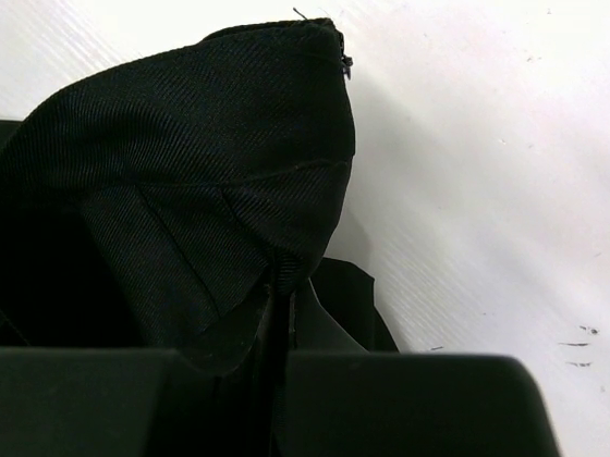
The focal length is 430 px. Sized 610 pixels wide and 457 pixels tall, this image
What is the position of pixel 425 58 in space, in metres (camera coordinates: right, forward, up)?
(0.060, 0.211, 0.085)

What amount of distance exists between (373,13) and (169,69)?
0.138 meters

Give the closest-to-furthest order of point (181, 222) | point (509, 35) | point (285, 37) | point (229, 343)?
point (229, 343)
point (285, 37)
point (181, 222)
point (509, 35)

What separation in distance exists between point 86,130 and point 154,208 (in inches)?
1.16

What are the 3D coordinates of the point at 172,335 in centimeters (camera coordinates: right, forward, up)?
(-4.7, 15.1, -3.8)

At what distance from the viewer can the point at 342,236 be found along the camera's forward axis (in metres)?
0.240

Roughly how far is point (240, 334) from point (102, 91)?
0.235 feet

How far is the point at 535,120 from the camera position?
0.215 metres

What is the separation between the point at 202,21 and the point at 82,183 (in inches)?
4.96

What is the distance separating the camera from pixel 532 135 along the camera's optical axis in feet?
0.714

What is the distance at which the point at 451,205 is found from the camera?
230 millimetres

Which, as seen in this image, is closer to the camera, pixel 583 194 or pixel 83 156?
pixel 83 156

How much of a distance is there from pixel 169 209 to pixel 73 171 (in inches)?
1.15

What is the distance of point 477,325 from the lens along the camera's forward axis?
250 mm

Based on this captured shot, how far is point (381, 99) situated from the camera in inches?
8.56

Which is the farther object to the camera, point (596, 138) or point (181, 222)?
point (596, 138)

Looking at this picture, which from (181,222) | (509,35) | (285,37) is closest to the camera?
(285,37)

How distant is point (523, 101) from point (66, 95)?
203 mm

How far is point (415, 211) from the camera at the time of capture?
23.3 centimetres

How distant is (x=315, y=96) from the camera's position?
11.1cm

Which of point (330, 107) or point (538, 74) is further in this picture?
point (538, 74)

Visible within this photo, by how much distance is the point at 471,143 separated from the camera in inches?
8.69

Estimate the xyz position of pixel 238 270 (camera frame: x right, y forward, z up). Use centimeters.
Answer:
(-2.0, 13.1, -1.3)
